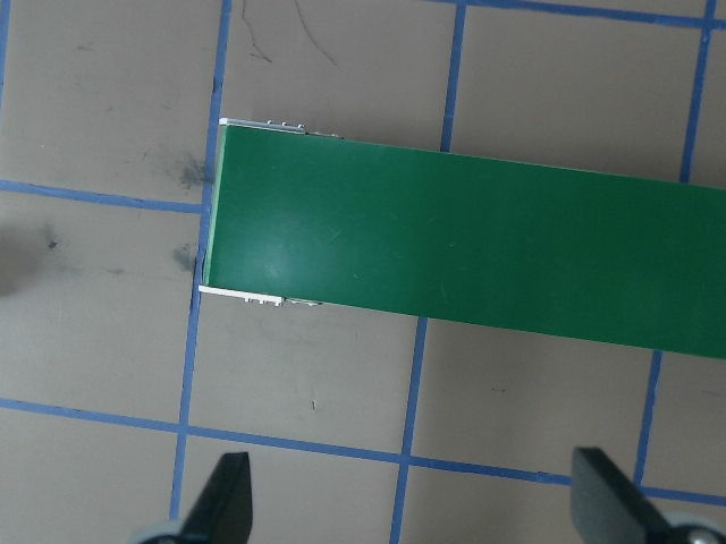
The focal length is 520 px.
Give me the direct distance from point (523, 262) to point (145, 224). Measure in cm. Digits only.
38.7
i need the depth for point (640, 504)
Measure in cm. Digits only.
11.4
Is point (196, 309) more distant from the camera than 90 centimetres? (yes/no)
no
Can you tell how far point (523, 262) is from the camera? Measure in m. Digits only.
0.468
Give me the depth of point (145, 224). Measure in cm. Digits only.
55.6
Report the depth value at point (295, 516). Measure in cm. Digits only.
55.9
